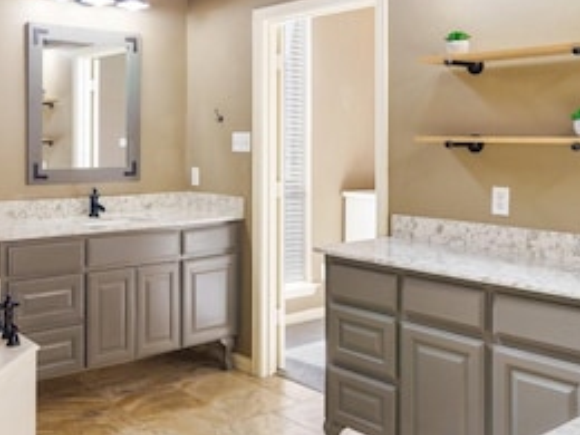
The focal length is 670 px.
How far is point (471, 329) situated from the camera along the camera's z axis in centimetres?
264

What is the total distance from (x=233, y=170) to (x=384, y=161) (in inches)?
44.7

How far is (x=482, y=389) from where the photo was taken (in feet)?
8.63

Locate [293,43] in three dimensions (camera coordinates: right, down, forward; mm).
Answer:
(15, -1383, 5191)

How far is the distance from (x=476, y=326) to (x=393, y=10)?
1641 millimetres

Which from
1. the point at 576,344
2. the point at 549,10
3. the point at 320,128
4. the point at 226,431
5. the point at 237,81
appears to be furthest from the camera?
the point at 320,128

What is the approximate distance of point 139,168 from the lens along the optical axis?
170 inches

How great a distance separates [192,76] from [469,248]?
7.32 feet

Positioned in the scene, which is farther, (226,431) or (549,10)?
(226,431)

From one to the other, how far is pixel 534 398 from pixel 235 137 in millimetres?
2341

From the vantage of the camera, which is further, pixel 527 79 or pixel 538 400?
pixel 527 79

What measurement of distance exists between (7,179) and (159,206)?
1.06 m

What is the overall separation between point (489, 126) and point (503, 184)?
26cm

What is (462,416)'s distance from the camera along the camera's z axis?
106 inches

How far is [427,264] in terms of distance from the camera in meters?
2.79

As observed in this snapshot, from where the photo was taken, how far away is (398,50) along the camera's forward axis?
3.39 m

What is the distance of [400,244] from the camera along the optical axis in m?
3.27

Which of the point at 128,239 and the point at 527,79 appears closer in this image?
the point at 527,79

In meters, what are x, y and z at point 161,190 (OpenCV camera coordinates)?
(-0.88, -0.19, 4.46)

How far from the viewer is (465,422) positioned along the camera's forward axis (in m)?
2.69

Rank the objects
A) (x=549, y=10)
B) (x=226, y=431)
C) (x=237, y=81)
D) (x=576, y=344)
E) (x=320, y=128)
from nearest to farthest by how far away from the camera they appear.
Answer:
(x=576, y=344) → (x=549, y=10) → (x=226, y=431) → (x=237, y=81) → (x=320, y=128)

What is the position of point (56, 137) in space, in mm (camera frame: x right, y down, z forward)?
(-1418, -486, 3870)

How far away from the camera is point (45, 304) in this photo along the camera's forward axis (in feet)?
10.9
